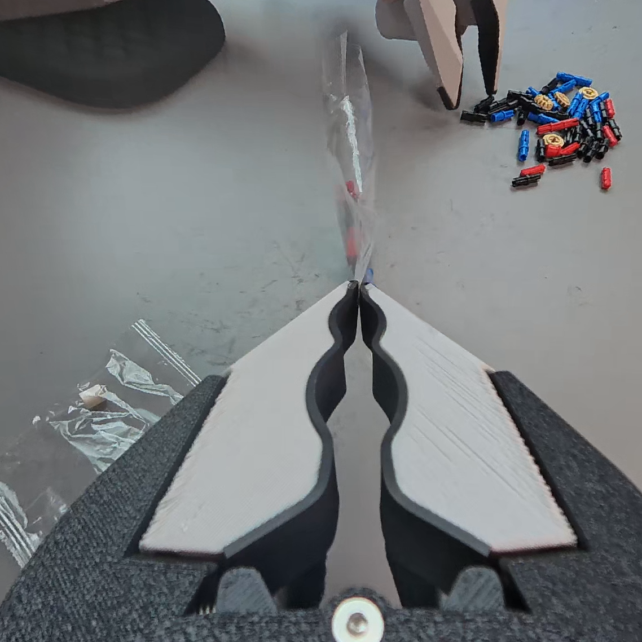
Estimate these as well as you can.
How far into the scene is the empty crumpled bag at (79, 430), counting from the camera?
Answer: About 7.8 inches
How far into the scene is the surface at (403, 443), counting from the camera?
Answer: About 3.1 inches
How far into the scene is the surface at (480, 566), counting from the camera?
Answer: About 2.4 inches
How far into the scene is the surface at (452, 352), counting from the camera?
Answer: About 3.9 inches
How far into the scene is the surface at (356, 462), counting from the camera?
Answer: About 7.2 inches
